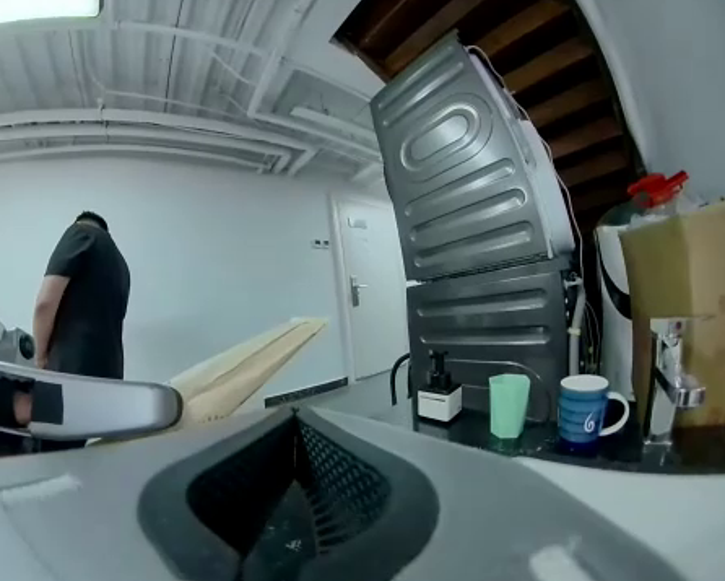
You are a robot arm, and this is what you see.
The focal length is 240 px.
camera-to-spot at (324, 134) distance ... 1865 mm.
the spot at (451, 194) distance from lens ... 760 mm.
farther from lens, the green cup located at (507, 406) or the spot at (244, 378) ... The green cup located at (507, 406).
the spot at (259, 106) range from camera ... 1383 mm.
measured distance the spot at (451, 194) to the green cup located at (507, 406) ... 624 mm.
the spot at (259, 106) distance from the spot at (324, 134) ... 621 mm.
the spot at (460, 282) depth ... 761 mm.
